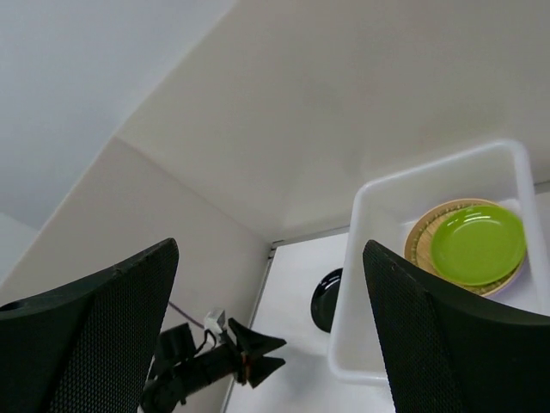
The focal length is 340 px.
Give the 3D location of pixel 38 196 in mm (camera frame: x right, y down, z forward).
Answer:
(-914, -28, 1246)

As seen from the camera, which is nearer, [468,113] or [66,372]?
[66,372]

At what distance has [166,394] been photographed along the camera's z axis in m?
0.527

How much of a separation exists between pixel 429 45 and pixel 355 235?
0.352 meters

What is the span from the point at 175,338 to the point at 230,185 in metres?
0.404

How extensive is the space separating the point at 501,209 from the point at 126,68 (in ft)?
2.429

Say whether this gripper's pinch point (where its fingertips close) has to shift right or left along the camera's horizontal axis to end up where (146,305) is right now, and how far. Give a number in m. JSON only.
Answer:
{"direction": "left", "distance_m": 0.041}

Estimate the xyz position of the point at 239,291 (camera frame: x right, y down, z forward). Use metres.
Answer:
(-0.127, 0.254, 0.984)

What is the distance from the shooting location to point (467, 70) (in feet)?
1.540

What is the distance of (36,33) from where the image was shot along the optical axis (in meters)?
0.653

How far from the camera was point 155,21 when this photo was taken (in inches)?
22.46

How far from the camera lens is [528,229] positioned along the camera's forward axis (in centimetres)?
44.1

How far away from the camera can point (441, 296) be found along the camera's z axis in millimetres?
84

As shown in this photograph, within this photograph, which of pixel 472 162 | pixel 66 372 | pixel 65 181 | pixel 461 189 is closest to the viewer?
pixel 66 372

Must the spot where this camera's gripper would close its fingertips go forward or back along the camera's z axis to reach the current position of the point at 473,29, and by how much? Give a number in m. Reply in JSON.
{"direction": "forward", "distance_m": 0.276}

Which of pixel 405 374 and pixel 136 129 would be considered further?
pixel 136 129

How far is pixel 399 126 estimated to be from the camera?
1.908 feet

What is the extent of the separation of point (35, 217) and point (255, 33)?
1390mm

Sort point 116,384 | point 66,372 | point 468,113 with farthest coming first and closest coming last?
point 468,113
point 116,384
point 66,372

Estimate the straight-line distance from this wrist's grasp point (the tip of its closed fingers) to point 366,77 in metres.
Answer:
0.451

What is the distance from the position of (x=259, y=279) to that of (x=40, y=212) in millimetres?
983

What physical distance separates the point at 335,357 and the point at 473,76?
0.467 metres

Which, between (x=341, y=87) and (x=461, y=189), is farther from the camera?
(x=461, y=189)

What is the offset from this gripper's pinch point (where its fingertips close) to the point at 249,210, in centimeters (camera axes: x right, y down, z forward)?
(-8.8, -0.1, 80.8)

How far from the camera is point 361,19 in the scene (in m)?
0.452

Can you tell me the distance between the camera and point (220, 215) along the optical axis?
39.37 inches

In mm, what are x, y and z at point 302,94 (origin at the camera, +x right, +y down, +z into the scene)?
(33, -189, 580)
